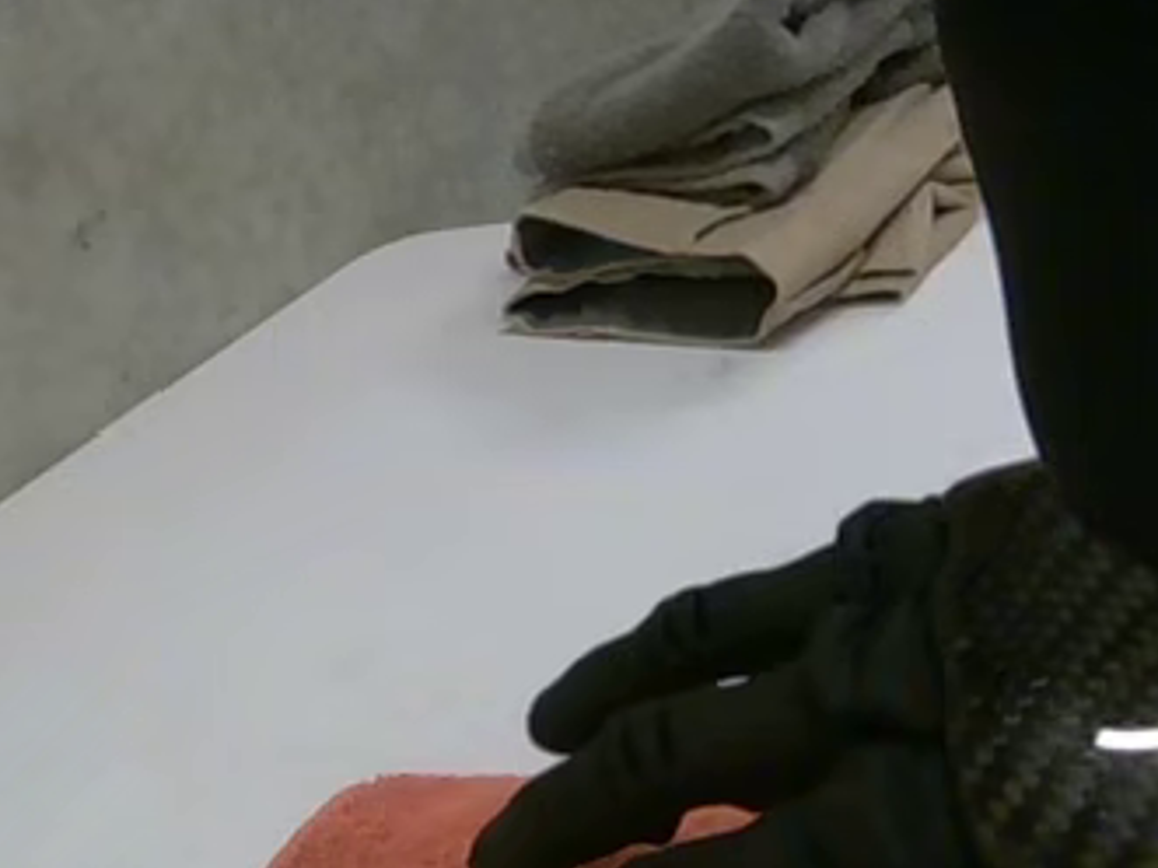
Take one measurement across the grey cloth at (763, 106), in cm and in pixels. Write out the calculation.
Actual span ≈ 8.3 cm
Endpoints: (709, 11), (807, 181)
Apparent span = √((807 - 709)² + (181 - 11)²) = 196 px
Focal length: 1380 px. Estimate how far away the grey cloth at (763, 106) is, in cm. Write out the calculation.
Distance from the camera = focal length × actual span / apparent span = 1380 × 8.3 / 196 = 58.4 cm
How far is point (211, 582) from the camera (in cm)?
56.0
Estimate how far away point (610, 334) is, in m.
0.644
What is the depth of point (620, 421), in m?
0.563
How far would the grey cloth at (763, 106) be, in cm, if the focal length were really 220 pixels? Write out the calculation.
Distance from the camera = focal length × actual span / apparent span = 220 × 8.3 / 196 = 9.3 cm
